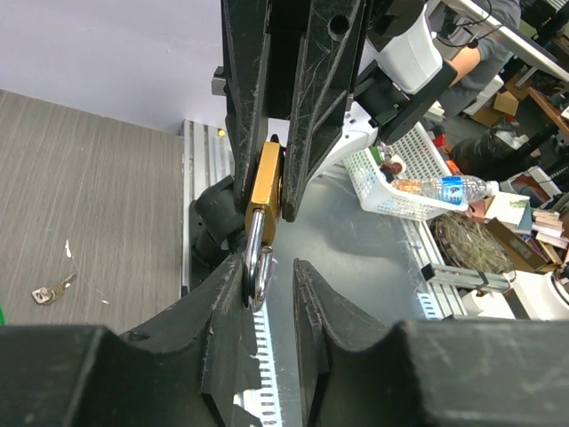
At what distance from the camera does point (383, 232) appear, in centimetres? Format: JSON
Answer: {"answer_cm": 83.7}
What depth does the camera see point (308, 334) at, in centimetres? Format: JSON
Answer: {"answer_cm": 7.6}
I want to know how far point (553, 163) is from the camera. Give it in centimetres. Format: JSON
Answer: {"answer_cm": 336.0}
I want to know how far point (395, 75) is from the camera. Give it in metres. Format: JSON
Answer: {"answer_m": 0.446}
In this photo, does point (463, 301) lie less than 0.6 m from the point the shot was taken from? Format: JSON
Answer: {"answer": false}
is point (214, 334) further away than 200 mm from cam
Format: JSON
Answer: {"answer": false}
